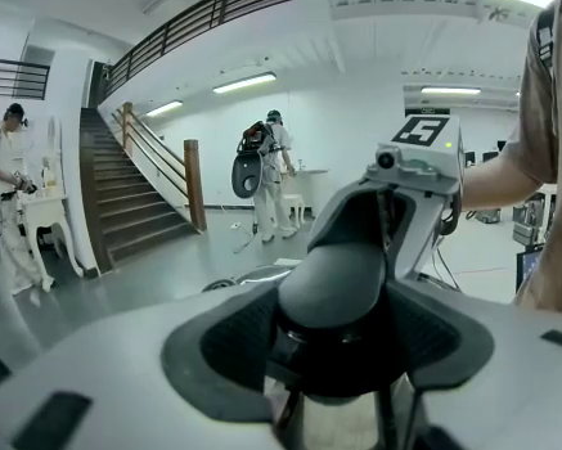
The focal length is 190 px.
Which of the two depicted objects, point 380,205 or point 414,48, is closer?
point 380,205

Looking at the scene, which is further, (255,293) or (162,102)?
(162,102)

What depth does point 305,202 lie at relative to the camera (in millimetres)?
3059

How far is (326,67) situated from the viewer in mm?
2514

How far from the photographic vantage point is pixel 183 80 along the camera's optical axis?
3.005m

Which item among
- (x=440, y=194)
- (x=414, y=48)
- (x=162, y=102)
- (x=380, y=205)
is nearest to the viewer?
(x=440, y=194)

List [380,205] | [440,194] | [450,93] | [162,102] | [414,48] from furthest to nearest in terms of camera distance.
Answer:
1. [162,102]
2. [450,93]
3. [414,48]
4. [380,205]
5. [440,194]

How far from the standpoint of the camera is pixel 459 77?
1973mm

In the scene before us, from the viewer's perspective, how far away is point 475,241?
64.62 inches

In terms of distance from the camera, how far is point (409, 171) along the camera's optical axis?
14.6 cm

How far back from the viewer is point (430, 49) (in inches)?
60.96

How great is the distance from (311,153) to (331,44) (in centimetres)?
172.2

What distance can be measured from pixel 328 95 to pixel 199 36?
7.151ft

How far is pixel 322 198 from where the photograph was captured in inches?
111.90

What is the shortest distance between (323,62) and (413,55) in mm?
1539

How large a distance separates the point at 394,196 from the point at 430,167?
4.4cm

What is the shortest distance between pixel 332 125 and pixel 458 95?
3.407 meters

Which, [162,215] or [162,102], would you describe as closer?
[162,215]

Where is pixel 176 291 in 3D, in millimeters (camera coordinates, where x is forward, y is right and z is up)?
(1508, -827, -532)

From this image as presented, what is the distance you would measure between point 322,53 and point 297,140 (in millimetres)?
1509

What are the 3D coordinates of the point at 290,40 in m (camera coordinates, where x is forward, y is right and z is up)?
(1.856, -0.021, 2.388)

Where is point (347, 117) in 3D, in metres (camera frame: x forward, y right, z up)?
(2.652, 1.028, 1.728)

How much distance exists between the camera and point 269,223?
230.3cm
